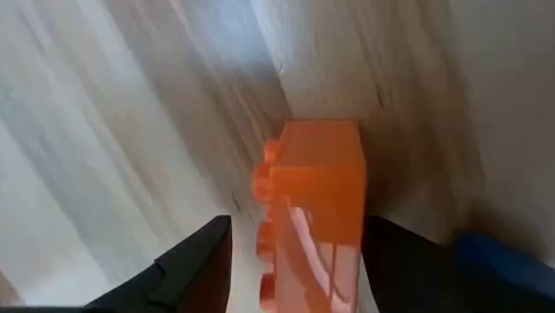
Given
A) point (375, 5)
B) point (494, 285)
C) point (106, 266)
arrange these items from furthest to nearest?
point (106, 266) > point (375, 5) > point (494, 285)

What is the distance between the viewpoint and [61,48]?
0.331 feet

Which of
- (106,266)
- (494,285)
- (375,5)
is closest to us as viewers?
(494,285)

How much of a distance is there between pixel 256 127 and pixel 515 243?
8.2 centimetres

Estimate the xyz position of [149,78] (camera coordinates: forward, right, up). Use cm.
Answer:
(10.2, -3.5, 2.1)

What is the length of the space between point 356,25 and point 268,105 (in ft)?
0.10

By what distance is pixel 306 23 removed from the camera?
9.2 cm

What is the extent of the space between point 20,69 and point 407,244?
115 millimetres

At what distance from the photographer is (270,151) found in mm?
92

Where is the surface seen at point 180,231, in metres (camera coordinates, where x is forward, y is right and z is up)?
(0.121, -0.032, -0.025)

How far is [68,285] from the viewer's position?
0.448 feet

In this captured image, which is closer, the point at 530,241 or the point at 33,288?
the point at 530,241

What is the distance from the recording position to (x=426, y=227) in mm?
110

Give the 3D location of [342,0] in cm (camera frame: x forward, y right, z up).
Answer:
(8.9, 1.5, 3.7)

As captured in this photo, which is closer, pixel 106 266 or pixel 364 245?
pixel 364 245

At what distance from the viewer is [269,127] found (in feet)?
0.34

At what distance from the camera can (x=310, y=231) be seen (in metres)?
0.08

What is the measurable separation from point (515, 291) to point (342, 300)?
0.121 feet

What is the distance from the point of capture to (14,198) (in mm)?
123

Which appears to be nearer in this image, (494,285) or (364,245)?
(494,285)

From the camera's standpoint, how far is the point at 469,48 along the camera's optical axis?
9.0cm

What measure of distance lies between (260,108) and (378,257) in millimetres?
49
